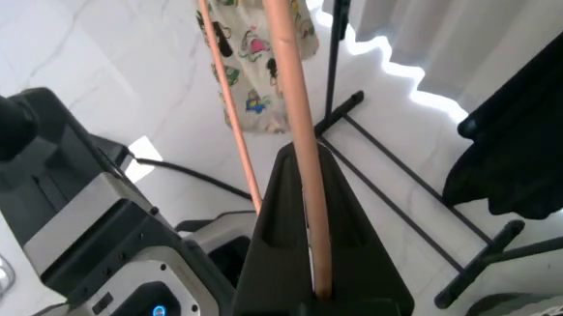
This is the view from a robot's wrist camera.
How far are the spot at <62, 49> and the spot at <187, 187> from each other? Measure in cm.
It's about 99.9 centimetres.
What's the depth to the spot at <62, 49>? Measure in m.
The camera is 1.484 metres from the spot at <62, 49>.
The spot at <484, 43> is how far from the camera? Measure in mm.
1014 millimetres from the camera.
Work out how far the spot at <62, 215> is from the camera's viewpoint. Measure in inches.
Somewhere near 15.5 inches.
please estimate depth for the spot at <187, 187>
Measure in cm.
The depth is 119.3 centimetres.
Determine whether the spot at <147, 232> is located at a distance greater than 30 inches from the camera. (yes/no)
no
